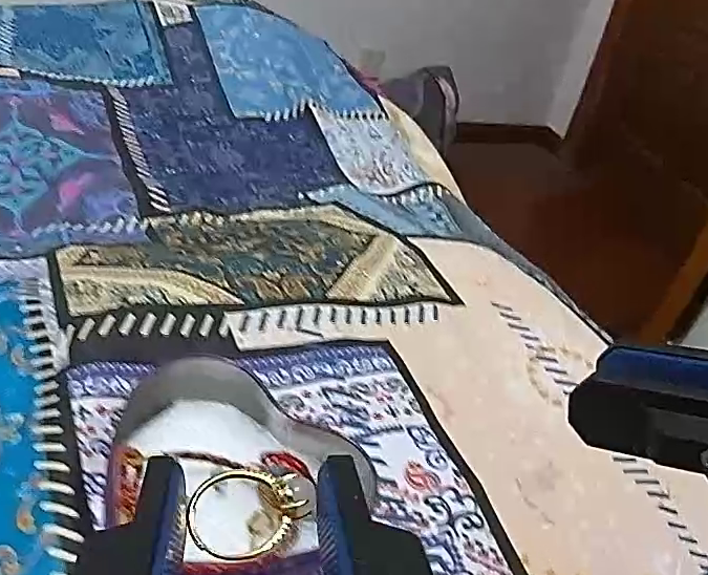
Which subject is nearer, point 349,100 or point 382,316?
point 382,316

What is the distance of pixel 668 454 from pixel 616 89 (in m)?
2.154

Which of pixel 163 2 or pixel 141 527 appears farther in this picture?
pixel 163 2

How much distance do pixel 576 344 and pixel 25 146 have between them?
456 millimetres

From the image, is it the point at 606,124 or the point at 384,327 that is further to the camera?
the point at 606,124

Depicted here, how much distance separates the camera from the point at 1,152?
0.475m

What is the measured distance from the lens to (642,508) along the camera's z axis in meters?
0.298

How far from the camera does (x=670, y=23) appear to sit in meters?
1.744

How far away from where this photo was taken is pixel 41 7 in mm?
706

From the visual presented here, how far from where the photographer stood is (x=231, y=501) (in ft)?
0.710

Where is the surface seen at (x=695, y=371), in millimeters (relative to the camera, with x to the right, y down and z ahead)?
(84, 19, 141)

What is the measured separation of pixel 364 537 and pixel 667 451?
0.075m

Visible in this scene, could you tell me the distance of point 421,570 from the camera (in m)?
0.091

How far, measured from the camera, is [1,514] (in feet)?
0.679

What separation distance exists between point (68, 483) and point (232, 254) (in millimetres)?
188

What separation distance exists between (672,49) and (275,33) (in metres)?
1.563

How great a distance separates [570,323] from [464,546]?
0.212m

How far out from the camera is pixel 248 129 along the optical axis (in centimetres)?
64.6

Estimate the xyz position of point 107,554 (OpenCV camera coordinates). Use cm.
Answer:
(-3.6, 4.1, 8.7)

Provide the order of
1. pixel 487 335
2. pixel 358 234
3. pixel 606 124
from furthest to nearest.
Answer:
pixel 606 124
pixel 358 234
pixel 487 335

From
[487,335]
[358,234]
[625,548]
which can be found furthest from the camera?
[358,234]

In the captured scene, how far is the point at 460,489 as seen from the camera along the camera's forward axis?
0.280 meters

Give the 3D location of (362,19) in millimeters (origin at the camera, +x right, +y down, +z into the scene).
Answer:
(40, -728, 1656)
